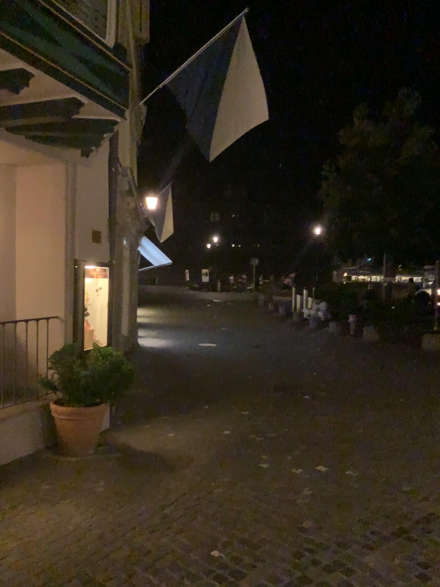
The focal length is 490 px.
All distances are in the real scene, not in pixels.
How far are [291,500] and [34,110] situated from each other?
3.61 meters

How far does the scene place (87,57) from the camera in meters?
3.73

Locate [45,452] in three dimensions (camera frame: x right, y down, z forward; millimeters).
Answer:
(-1660, 1576, 4668)

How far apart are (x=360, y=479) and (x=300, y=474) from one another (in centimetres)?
51

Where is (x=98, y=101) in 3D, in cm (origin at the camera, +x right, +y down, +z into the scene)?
(-99, -153, 400)

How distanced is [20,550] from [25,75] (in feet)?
10.1

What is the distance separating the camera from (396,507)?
3730 millimetres

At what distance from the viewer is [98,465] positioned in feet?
14.4

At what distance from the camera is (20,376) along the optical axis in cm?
475

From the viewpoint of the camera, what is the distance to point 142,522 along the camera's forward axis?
3.34m

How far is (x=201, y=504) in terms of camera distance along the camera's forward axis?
365 centimetres

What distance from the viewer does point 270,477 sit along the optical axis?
13.9 feet

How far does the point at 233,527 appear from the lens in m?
3.31

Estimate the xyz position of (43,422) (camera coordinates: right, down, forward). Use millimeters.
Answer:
(-1741, 1336, 4832)

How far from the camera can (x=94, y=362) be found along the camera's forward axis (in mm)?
4684
